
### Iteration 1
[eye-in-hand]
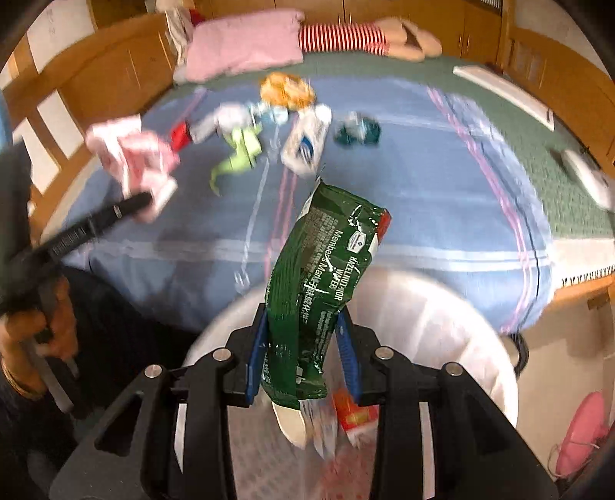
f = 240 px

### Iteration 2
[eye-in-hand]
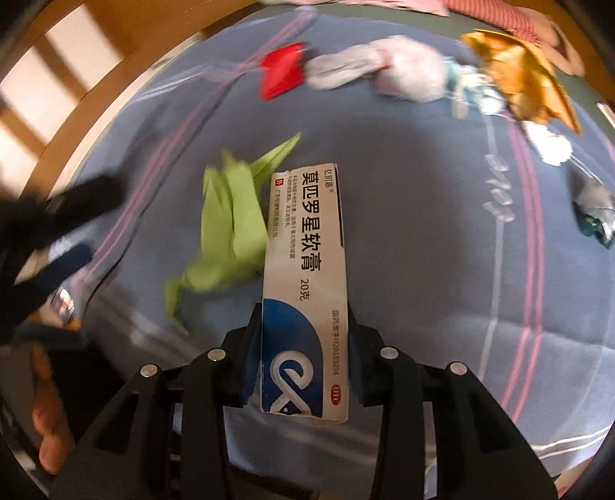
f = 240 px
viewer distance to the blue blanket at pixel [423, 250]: 13.2 cm
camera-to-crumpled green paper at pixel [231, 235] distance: 11.5 cm
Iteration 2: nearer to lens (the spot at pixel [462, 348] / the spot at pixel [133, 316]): The spot at pixel [462, 348]
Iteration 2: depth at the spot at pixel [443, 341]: 11.1 cm
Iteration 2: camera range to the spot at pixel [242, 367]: 7.0 cm
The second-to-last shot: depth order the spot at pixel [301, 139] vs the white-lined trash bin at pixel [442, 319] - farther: The spot at pixel [301, 139]
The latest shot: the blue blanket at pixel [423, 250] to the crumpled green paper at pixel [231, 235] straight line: 11.1 cm
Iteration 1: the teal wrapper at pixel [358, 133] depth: 32.4 cm
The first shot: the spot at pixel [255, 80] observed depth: 62.1 cm
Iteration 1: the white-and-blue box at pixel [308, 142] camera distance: 31.9 cm
